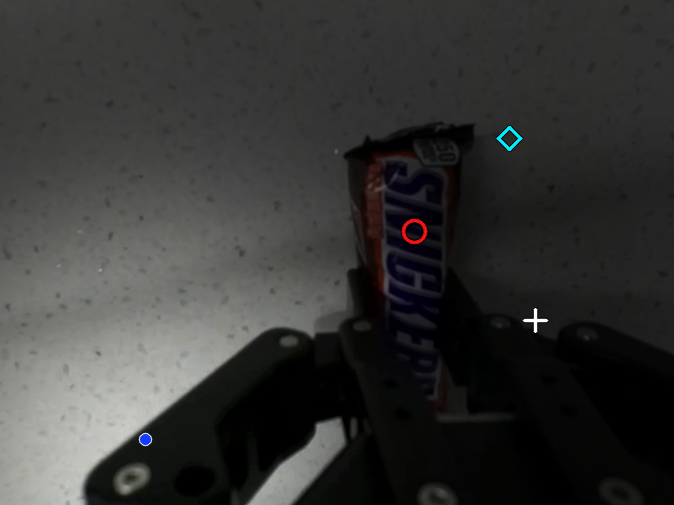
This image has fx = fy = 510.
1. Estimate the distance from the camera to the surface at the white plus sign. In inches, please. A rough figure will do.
Its depth is about 7 inches.
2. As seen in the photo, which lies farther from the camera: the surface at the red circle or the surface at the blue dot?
The surface at the red circle is farther.
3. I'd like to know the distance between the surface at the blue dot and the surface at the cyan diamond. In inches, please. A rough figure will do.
My estimate is 5 inches.
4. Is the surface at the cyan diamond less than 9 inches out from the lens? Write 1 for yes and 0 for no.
1
